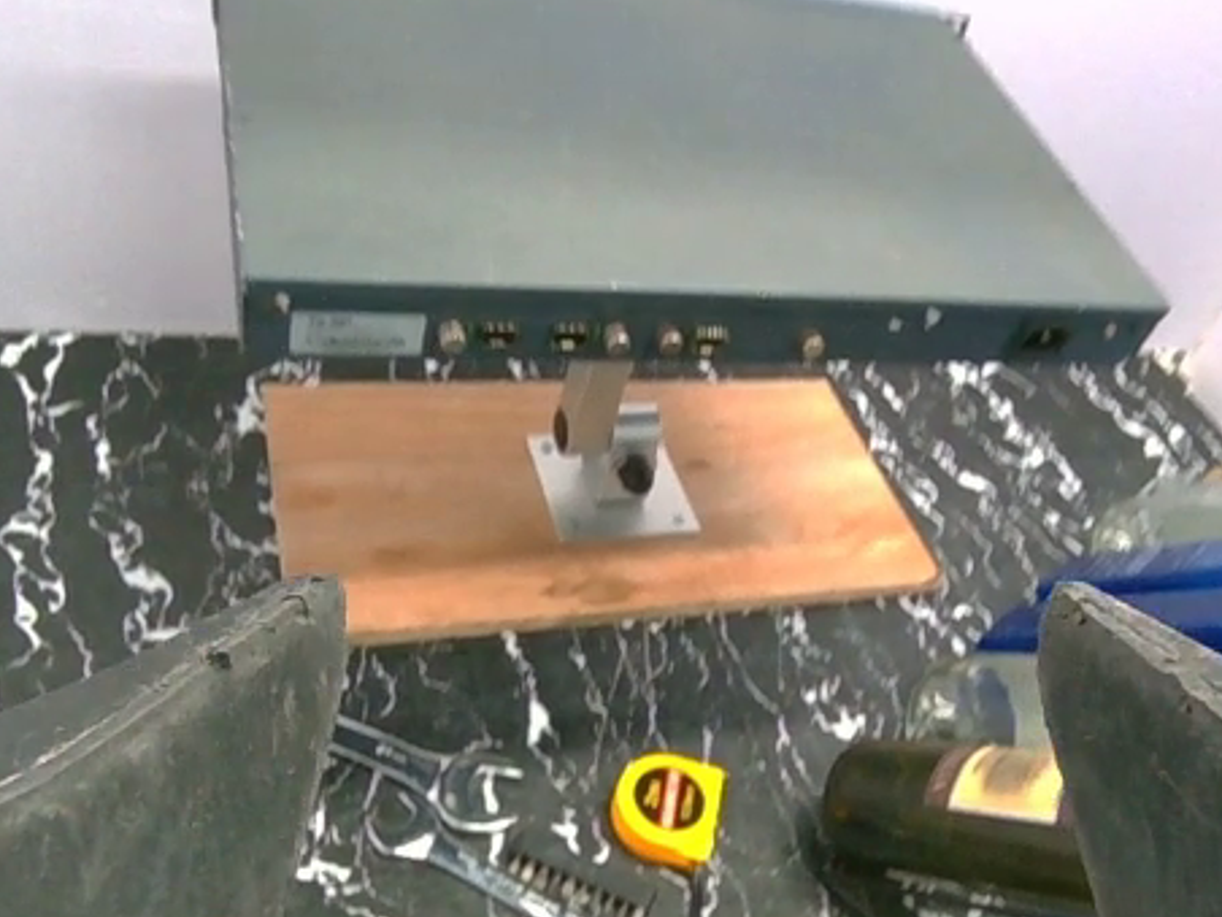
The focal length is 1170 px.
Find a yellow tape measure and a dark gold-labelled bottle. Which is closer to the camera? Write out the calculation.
Yellow tape measure: pixel (666, 791), depth ≈ 63.4 cm
Dark gold-labelled bottle: pixel (944, 812), depth ≈ 57.5 cm
Comparison: 57.5 < 63.4
Closer to the camera: dark gold-labelled bottle
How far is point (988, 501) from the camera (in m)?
0.931
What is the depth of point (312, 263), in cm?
42.7
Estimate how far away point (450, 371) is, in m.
0.878
